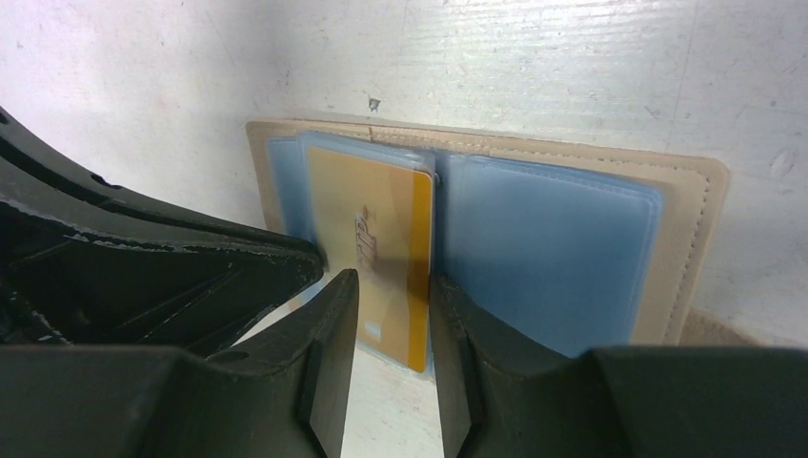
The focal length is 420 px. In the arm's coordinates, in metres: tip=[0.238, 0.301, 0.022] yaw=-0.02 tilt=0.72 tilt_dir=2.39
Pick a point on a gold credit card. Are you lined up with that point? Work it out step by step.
Gold credit card: pixel (372, 196)
Where the gripper would land if lowered straight down: (404, 269)
Error right in the picture ≈ -0.016 m
Error up in the picture ≈ 0.026 m
Picture right, in the arm's axes = (cos(yaw), sin(yaw)) = (cos(-0.02), sin(-0.02)) = (1.000, -0.020)
Picture up, in the arm's axes = (-sin(yaw), cos(yaw)) = (0.020, 1.000)
Move = error right * picture right + error up * picture up = -0.016 * (1.000, -0.020) + 0.026 * (0.020, 1.000) = (-0.015, 0.026) m
Target = tip + move = (0.238, 0.301) + (-0.015, 0.026) = (0.223, 0.327) m
Length of the move = sqrt((-0.015)^2 + 0.026^2) = 0.030 m
Lined up (within 0.02 m)? 0.030 >= 0.02, so no
